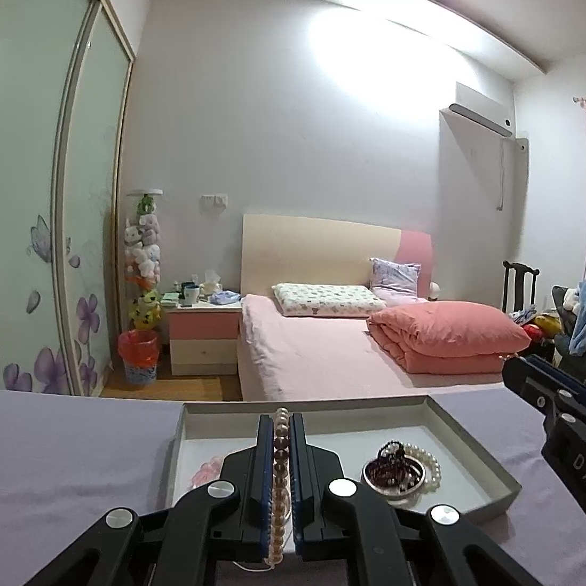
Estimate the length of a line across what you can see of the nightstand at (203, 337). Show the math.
Actual size ~ 46.0 cm
Edge pixels: (203, 301), (204, 375)
Apparent size = sqrt((204 - 203)**2 + (375 - 301)**2) = 74 px
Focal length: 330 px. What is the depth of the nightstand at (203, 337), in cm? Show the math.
Distance from the camera = focal length * actual size / apparent size = 330 * 46.0 / 74 = 205.1 cm
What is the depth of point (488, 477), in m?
0.281
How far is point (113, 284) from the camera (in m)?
1.968
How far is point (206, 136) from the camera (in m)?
1.833
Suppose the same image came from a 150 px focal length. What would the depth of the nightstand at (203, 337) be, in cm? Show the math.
Distance from the camera = focal length * actual size / apparent size = 150 * 46.0 / 74 = 93.2 cm
